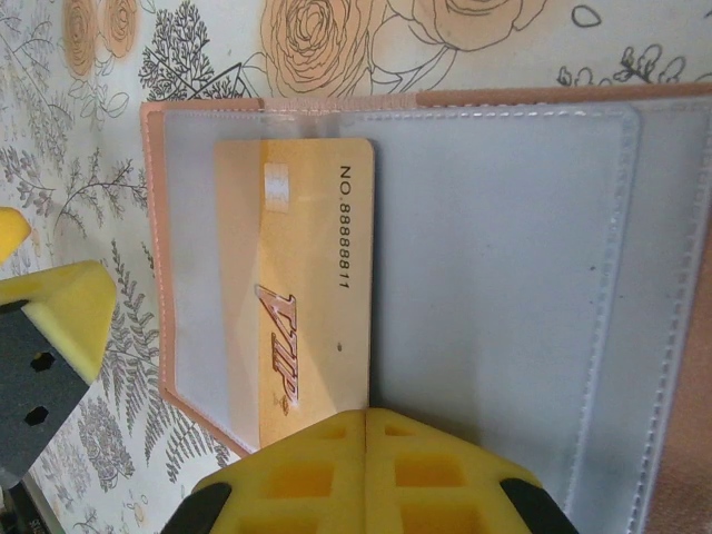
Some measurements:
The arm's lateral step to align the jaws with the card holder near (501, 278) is 2.4 cm right.
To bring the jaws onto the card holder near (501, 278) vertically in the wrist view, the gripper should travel 3.7 cm up.
